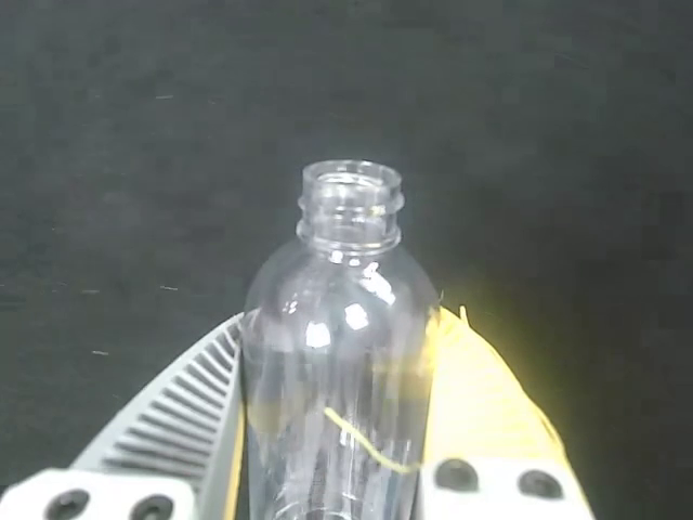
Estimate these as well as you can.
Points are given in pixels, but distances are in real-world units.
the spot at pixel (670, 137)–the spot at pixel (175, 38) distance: 185mm.
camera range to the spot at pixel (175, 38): 180mm.
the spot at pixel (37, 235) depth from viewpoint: 194mm.
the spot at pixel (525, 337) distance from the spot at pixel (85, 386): 180mm.
